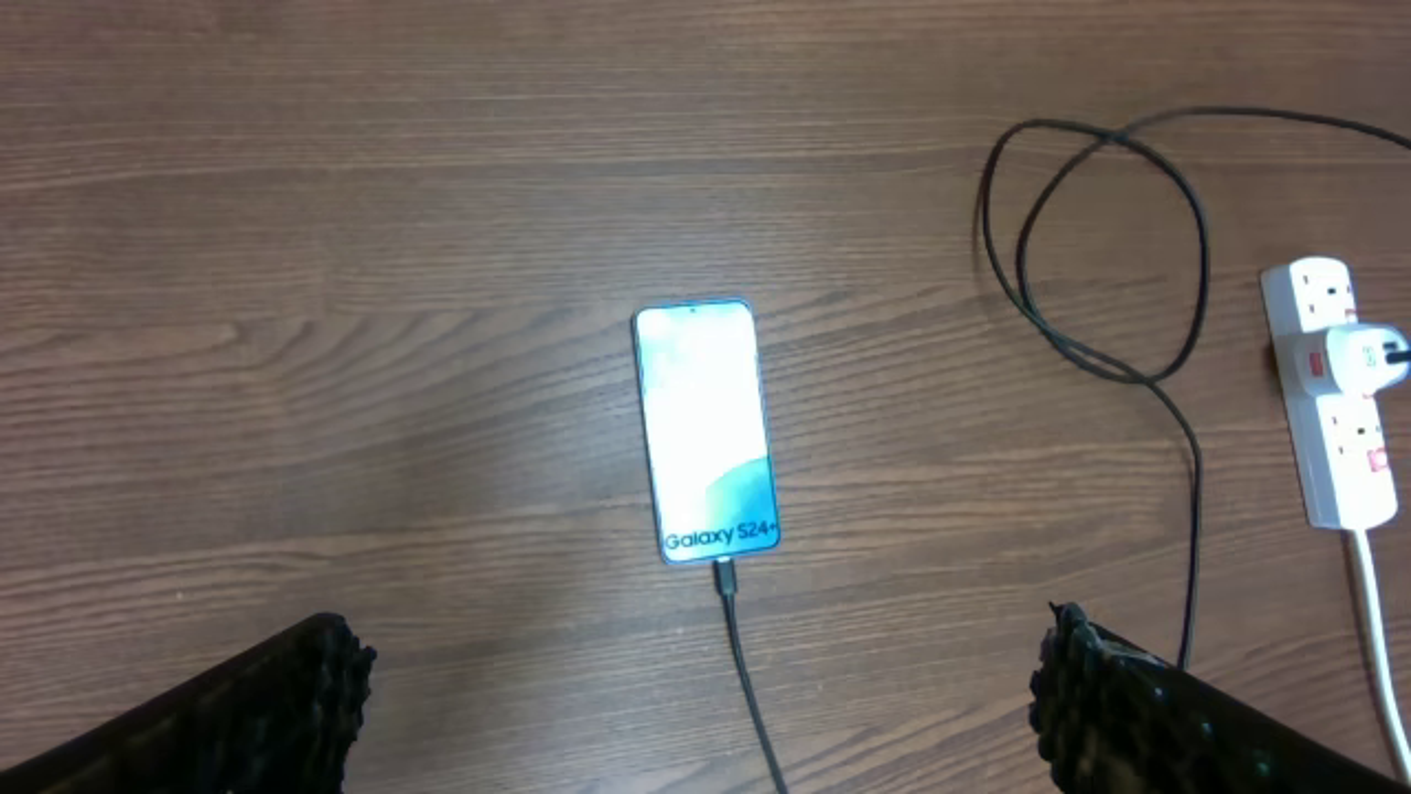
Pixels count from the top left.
Robot gripper fingers open to 0.04 m: is the phone located at (697, 351) narrow enough to fit between them?
[1] Yes
[2] No

[2]

in this photo, which way does the socket strip located at (1334, 420) have to slide to end up at the phone located at (697, 351): right or left?
[1] left
[2] right

[1]

